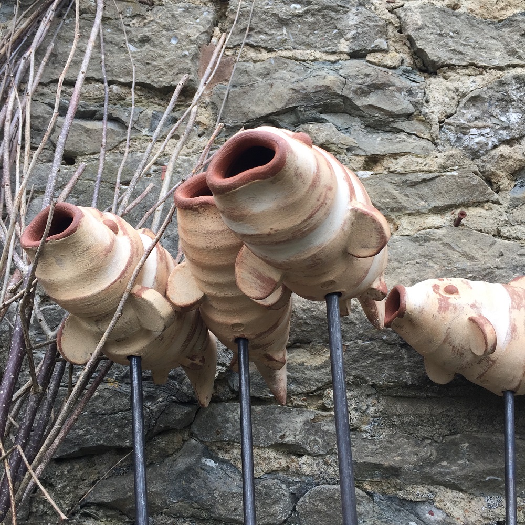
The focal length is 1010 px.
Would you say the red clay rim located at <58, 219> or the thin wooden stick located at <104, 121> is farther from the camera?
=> The thin wooden stick
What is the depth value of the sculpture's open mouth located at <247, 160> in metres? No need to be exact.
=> Around 1.1 m
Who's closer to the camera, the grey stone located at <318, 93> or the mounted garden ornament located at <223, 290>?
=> The mounted garden ornament
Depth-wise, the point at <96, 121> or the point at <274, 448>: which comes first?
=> The point at <274, 448>
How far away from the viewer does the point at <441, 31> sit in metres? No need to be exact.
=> Around 1.6 m
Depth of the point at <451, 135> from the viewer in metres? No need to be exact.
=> Around 1.6 m
